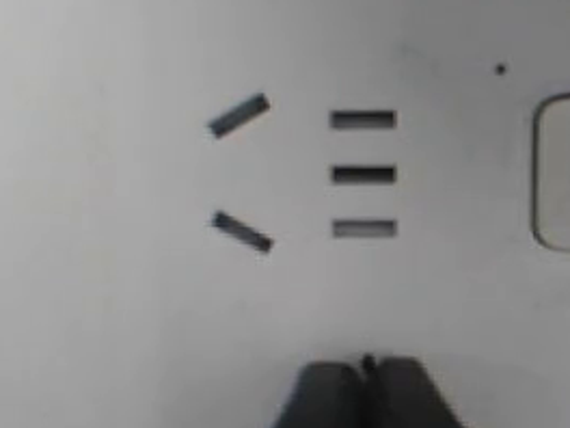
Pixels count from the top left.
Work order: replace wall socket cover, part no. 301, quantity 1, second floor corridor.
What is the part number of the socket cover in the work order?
The part number is 301.
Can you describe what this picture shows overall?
A pale, slightly blurry surface has five dark slots in it, two slanted and three straight and parallel. A small dark dot and part of a rounded outline are on the right. The dark tips of a gripper show at the bottom edge.
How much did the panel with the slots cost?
I can't tell what it cost from a photo.
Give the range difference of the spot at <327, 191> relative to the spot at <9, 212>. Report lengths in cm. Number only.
-2.9
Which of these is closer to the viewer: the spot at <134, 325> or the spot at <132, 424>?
spot at <134, 325>
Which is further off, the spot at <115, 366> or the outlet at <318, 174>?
spot at <115, 366>
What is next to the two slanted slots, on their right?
Three straight, parallel slots are next to them on the right.
